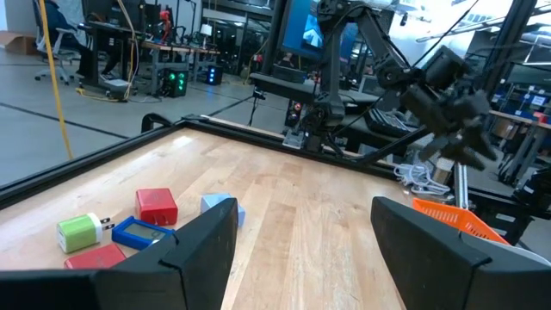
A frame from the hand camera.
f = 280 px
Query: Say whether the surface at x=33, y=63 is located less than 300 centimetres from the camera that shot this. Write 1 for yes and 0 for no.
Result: 0
